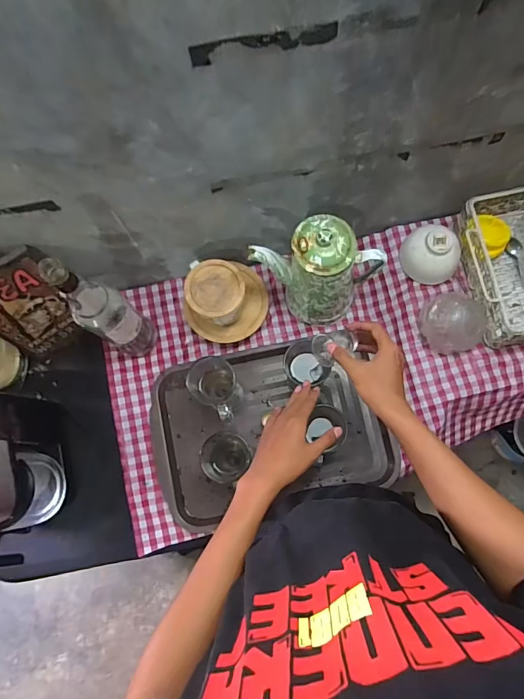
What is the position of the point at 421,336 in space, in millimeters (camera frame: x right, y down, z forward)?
(298, -21, 749)

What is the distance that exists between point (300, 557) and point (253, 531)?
0.106m

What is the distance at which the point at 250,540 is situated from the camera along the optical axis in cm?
43.5

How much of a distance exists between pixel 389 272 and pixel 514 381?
1.003 ft

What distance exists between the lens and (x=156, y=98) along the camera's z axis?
19.20 inches

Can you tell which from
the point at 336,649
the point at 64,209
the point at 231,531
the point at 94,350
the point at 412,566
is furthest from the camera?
the point at 94,350

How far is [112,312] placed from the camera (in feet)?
2.261

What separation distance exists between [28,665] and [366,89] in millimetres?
1793

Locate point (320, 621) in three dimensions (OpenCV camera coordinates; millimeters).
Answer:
(39, 182, 255)

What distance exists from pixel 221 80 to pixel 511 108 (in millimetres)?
398

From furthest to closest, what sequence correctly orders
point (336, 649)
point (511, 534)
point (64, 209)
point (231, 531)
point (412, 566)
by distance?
point (64, 209)
point (231, 531)
point (511, 534)
point (412, 566)
point (336, 649)

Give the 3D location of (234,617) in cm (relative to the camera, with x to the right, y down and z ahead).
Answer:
(-2.1, 21.2, 30.9)

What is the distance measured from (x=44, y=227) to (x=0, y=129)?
0.169 metres

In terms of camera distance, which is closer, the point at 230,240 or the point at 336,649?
the point at 336,649

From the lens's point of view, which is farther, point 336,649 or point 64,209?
point 64,209

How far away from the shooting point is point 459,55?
488mm

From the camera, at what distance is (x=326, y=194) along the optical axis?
68.7 cm

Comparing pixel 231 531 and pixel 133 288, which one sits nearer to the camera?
pixel 231 531

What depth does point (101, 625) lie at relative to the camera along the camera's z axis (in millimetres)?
1361

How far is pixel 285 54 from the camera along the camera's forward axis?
458 mm

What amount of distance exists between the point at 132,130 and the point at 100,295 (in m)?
0.231

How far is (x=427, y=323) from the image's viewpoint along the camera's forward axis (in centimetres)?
72.0

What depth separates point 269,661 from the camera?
0.765 ft
